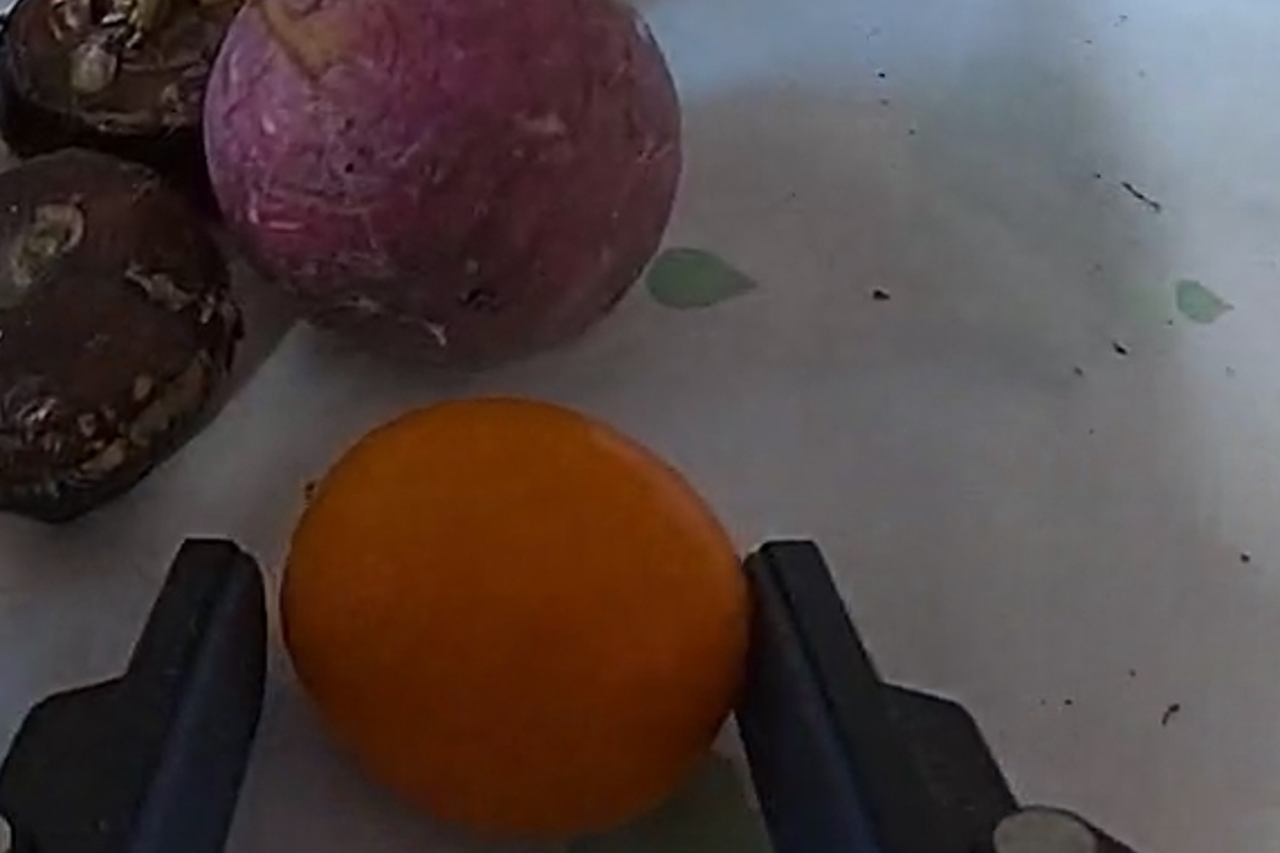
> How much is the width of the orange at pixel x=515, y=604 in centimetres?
Approx. 3.7 cm
